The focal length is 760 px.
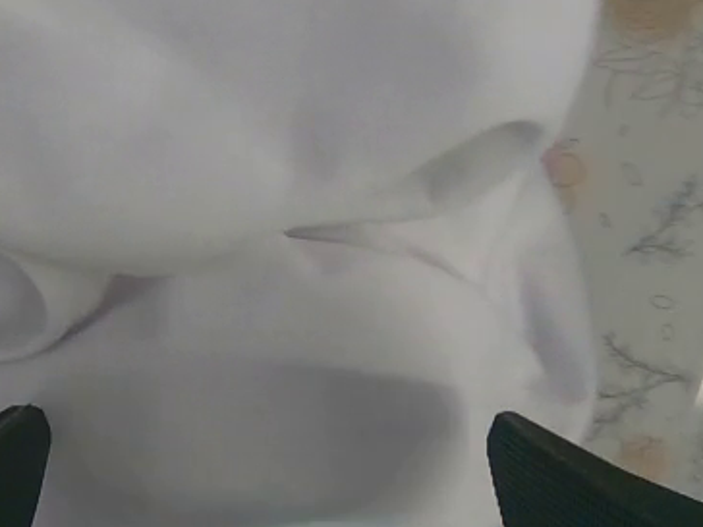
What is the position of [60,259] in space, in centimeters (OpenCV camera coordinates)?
(-5.8, -0.1, 14.7)

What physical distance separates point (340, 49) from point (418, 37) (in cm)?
1.5

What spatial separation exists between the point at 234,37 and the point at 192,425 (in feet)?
0.262

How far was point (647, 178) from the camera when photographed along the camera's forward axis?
26.5 centimetres

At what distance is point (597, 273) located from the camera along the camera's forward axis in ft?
0.859

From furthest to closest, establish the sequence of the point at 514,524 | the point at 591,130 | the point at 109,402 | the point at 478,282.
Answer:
the point at 591,130
the point at 478,282
the point at 109,402
the point at 514,524

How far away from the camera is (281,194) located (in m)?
0.150

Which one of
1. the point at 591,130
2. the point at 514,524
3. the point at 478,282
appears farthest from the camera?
the point at 591,130

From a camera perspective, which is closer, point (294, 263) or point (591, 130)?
point (294, 263)

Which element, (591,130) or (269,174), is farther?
(591,130)

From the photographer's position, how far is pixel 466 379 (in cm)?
16.8

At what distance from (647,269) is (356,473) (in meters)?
0.149

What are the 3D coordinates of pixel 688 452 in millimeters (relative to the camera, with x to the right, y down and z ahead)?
(120, 68, 277)

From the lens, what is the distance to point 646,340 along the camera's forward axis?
0.883 feet

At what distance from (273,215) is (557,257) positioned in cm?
9.0

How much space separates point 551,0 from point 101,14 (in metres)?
0.088

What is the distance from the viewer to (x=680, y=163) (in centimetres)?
26.8

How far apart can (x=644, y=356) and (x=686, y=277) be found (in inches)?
1.20

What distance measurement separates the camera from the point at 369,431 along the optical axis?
0.164 metres

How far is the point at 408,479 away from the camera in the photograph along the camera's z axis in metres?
0.164

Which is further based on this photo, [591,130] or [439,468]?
[591,130]

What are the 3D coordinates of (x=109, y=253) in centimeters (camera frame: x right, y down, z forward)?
(-4.8, -0.2, 14.6)

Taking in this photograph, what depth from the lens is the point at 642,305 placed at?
0.878 feet
